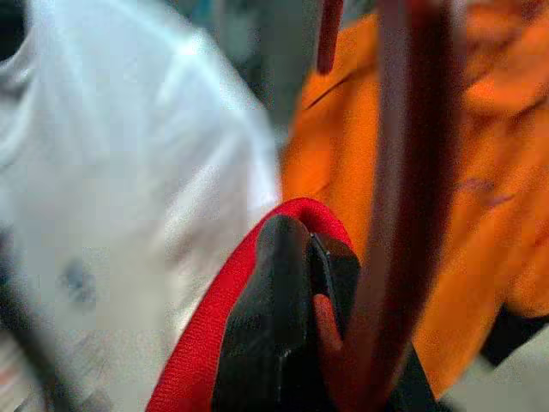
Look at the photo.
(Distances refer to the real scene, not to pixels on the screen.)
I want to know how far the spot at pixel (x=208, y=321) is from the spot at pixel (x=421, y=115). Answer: 2.8 in
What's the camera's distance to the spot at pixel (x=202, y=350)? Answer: 3.4 in
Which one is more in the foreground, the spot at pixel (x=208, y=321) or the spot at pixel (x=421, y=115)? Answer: the spot at pixel (x=421, y=115)
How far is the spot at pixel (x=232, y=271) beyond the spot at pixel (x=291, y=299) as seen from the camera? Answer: 1.6 in
